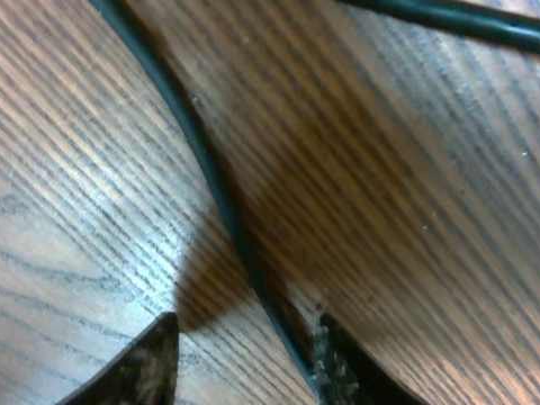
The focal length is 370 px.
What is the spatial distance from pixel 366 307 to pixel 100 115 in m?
0.08

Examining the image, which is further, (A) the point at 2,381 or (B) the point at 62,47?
(A) the point at 2,381

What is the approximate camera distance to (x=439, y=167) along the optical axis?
0.260ft

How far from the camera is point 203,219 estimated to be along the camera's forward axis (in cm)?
8.7

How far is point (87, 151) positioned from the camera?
0.08 metres

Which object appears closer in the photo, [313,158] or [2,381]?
[313,158]

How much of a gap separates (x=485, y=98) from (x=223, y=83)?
2.06 inches

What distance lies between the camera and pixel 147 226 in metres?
0.09

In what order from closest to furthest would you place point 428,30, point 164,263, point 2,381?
1. point 428,30
2. point 164,263
3. point 2,381

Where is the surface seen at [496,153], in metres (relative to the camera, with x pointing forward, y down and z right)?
(0.078, -0.010, 0.047)

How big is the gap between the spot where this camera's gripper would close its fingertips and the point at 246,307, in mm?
6

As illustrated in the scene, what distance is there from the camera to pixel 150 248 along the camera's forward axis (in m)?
0.09

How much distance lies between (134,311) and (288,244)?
4.7 cm

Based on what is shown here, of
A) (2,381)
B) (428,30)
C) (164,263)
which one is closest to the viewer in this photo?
(428,30)

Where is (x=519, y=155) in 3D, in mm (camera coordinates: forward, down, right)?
(78, -10, 51)

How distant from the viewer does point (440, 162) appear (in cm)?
7.9

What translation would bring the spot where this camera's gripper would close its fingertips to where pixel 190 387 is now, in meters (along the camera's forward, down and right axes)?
(0.012, 0.021, -0.017)

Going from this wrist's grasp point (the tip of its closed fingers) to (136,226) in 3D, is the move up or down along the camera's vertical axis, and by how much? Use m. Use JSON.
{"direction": "up", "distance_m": 0.028}

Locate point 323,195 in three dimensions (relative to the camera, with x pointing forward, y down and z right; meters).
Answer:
(0.083, -0.002, 0.012)

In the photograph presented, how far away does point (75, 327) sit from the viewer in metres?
0.10

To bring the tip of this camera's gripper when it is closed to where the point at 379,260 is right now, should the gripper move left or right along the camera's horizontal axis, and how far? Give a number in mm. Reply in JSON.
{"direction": "right", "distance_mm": 32}

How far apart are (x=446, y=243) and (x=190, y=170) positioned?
0.199ft

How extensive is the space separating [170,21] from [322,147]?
40mm

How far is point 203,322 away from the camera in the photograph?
9.8cm

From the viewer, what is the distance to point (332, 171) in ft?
0.27

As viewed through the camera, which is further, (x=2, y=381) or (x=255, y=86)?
(x=2, y=381)

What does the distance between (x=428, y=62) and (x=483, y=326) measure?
6.6 centimetres
